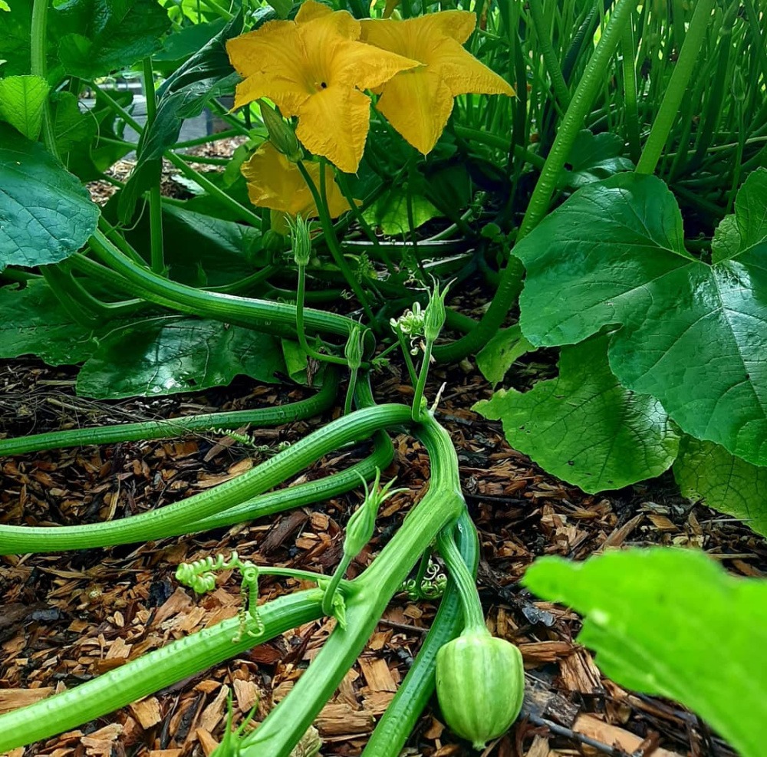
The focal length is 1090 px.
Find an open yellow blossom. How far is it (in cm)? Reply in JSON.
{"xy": [435, 74], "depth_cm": 88.5}
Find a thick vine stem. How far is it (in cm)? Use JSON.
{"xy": [214, 301], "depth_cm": 95.5}
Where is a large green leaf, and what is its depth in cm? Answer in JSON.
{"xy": [182, 107], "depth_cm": 92.6}
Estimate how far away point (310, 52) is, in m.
0.87
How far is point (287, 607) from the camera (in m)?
0.67
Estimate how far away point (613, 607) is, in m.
0.50
